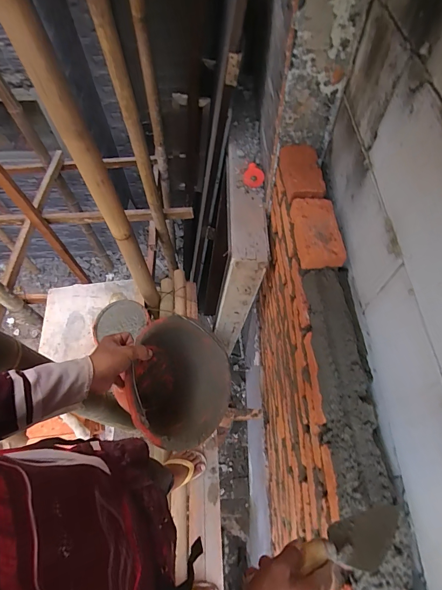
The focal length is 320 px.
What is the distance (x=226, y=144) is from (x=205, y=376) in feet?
3.857

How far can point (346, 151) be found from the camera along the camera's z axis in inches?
34.16

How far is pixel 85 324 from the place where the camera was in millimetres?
1645

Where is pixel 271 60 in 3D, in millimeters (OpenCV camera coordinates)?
(160, -738, 1008)

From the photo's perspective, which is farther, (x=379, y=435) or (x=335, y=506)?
(x=379, y=435)

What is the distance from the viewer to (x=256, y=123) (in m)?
1.431

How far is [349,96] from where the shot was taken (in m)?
0.848

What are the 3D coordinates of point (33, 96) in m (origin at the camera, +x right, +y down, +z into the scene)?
(-1.203, -1.272, 2.052)

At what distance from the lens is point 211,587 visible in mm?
1084

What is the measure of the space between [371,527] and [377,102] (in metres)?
0.788

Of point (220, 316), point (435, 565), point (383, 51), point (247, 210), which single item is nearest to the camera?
point (435, 565)

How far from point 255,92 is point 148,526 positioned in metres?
1.672

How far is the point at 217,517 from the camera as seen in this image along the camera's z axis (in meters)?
1.205

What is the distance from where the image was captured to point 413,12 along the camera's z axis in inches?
21.61

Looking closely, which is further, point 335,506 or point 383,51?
point 383,51

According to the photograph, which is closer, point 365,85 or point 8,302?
point 365,85

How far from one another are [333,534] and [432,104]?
68.2 centimetres

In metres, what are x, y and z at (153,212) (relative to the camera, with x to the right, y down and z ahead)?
(-0.403, -0.494, 1.924)

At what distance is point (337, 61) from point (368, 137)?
0.759ft

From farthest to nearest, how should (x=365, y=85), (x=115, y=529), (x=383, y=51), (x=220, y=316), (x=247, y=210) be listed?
(x=220, y=316), (x=247, y=210), (x=365, y=85), (x=383, y=51), (x=115, y=529)

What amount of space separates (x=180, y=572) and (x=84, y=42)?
2883mm

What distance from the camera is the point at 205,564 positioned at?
1.120 metres

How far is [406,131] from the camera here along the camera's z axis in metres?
0.577
